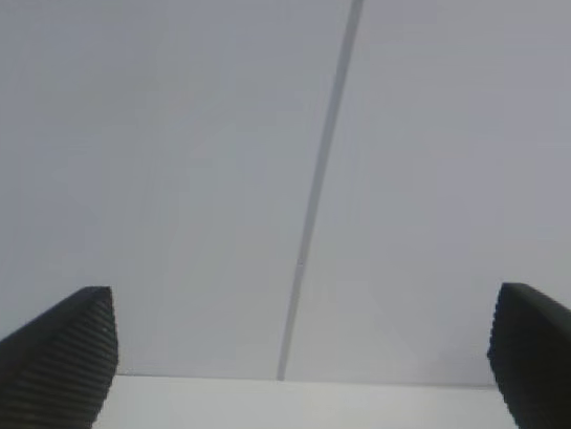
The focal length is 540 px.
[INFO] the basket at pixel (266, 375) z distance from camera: No basket in view
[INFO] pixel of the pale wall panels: (176, 167)
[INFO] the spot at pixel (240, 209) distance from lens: 551 mm
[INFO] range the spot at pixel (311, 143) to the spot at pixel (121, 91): 178 mm
